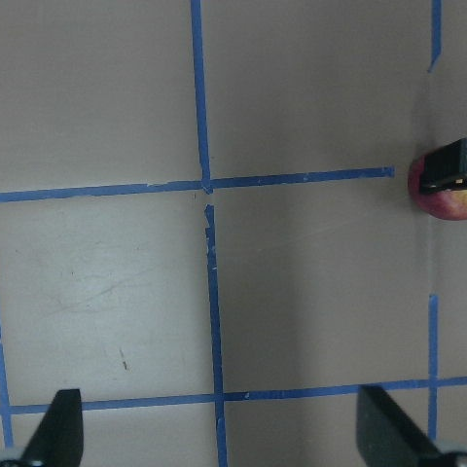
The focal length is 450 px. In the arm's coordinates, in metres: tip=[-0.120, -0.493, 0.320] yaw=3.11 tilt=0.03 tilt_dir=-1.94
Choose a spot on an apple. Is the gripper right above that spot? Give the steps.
Apple: pixel (449, 204)
Going straight down, the gripper lands at: (192, 263)
Error right in the image ≈ 0.239 m
Error up in the image ≈ 0.059 m
Image right, in the arm's axes = (cos(yaw), sin(yaw)) = (cos(3.11), sin(3.11)) = (-1.000, 0.032)
Image up, in the arm's axes = (-sin(yaw), cos(yaw)) = (-0.032, -1.000)
Move = error right × image right + error up × image up = 0.239 × (-1.000, 0.032) + 0.059 × (-0.032, -1.000) = (-0.241, -0.051) m
Target = tip + move = (-0.120, -0.493) + (-0.241, -0.051) = (-0.361, -0.544) m
Distance to move = √((-0.241)² + (-0.051)²) = 0.246 m
Lined up (within 0.02 m)? 0.246 ≥ 0.02, so no
